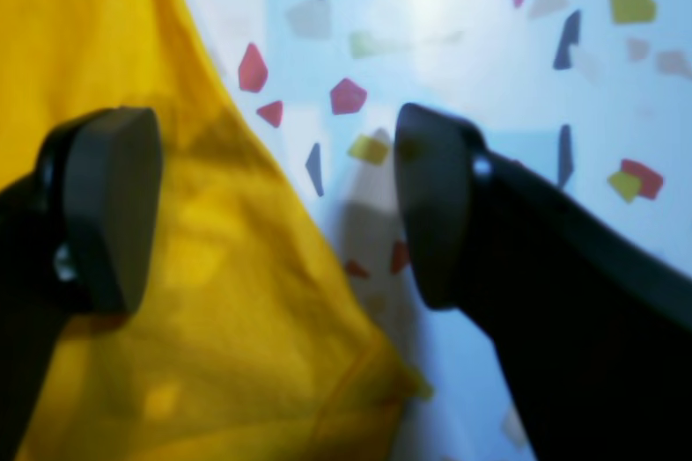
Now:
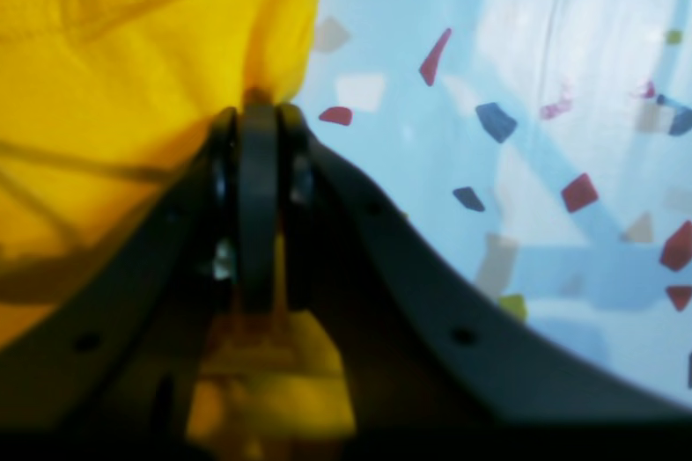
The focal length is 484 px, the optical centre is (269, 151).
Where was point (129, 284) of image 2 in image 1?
on the gripper
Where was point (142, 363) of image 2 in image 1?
on the gripper
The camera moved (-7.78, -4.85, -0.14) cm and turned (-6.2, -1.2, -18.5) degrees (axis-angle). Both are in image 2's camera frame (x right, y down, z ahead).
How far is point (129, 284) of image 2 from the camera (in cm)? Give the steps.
Same point in image 1: it moves with the camera, so can't triangulate
Depth ≈ 6.8 cm
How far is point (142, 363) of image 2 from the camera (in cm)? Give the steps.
Same point in image 1: it moves with the camera, so can't triangulate
Depth ≈ 6.0 cm
